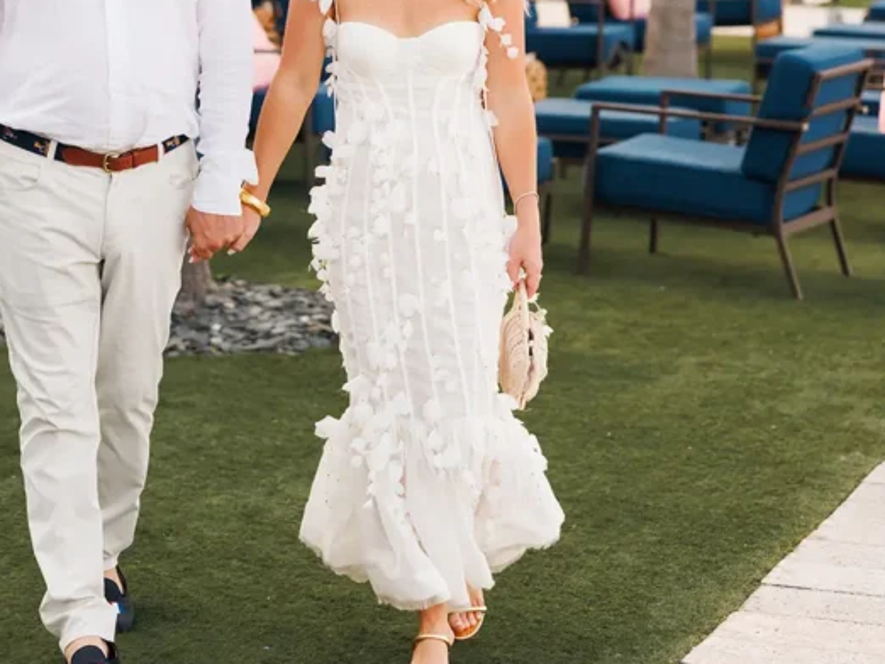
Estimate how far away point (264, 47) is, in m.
9.766
